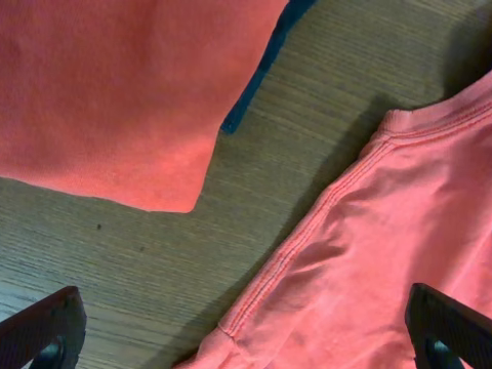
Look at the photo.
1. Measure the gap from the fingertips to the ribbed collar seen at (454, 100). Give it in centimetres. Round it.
20
